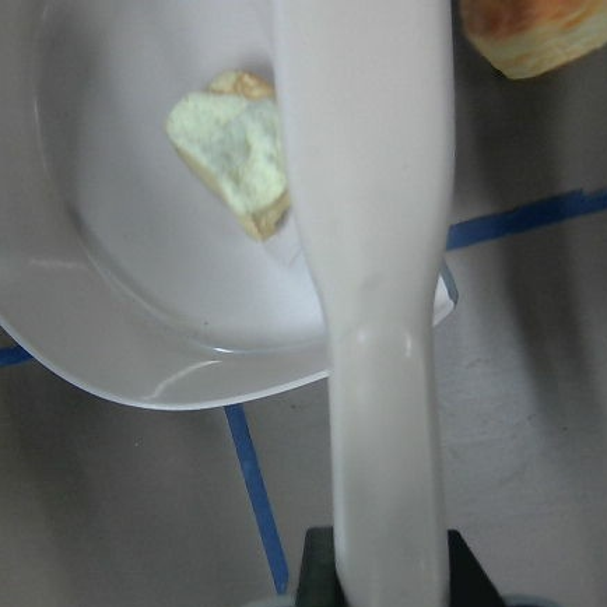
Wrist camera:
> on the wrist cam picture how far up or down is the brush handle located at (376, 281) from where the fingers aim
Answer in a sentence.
In the gripper frame, the brush handle located at (376, 281)'s up/down displacement from the approach line is 71 mm up.
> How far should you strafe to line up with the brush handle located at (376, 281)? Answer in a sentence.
For the fingers to line up with the brush handle located at (376, 281), the hand should shift 4 mm to the left.
